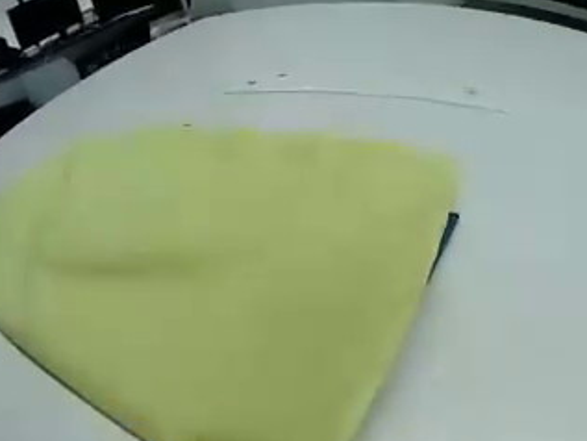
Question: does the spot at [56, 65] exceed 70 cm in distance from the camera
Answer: yep

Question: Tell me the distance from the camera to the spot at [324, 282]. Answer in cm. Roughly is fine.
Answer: 16 cm

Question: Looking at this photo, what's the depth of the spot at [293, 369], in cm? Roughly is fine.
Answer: 13 cm

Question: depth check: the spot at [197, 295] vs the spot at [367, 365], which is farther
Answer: the spot at [197, 295]

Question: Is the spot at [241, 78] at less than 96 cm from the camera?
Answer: yep

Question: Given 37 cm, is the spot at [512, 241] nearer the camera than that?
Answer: yep

